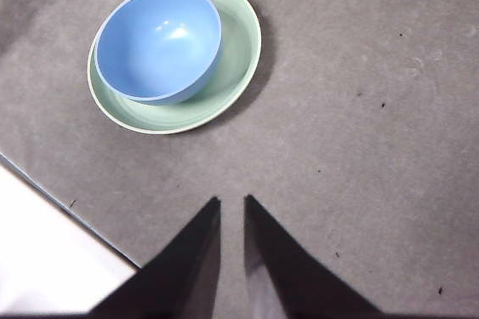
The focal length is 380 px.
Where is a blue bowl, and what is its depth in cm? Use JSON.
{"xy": [158, 42], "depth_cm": 44.2}
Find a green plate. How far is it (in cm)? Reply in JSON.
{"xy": [242, 33], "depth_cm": 42.7}
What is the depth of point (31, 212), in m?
0.41
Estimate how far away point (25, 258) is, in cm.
38.7
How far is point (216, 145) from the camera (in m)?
0.39
